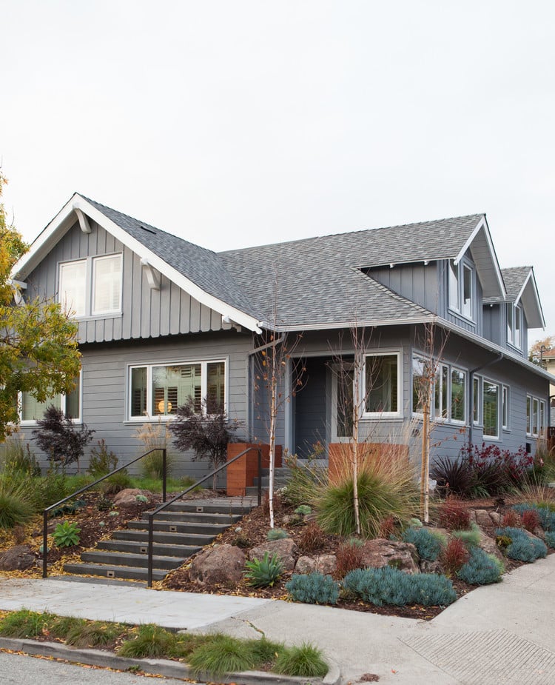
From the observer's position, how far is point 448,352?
16.5 meters

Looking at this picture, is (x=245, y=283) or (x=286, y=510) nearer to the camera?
(x=286, y=510)

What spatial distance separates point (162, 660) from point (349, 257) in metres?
13.4

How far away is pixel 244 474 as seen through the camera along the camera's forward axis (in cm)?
1382

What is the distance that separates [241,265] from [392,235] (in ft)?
13.2

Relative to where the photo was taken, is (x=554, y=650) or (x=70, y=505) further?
(x=70, y=505)

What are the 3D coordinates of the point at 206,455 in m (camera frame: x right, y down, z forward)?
(-1.42, 2.26, 14.97)

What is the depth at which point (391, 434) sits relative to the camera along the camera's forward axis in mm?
14453

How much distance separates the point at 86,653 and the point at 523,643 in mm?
3897

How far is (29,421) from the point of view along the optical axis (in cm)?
1811

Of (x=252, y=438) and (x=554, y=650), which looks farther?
(x=252, y=438)

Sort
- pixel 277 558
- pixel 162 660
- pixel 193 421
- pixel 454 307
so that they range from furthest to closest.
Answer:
pixel 454 307 > pixel 193 421 > pixel 277 558 > pixel 162 660

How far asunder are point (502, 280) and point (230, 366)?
8.51m

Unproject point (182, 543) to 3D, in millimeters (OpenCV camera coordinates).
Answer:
(-1364, 2877, 10781)

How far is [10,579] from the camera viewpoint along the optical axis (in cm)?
1007

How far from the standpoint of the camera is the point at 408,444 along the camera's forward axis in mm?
11992

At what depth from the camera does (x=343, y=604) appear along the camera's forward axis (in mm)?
8133

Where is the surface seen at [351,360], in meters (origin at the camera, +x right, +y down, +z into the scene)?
(1.56, 0.38, 15.89)

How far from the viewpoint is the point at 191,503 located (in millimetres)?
12188

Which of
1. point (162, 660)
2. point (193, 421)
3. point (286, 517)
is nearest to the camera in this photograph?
point (162, 660)

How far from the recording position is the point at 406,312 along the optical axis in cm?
1436

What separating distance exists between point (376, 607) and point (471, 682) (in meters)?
2.26

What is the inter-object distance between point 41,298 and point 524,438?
48.5ft
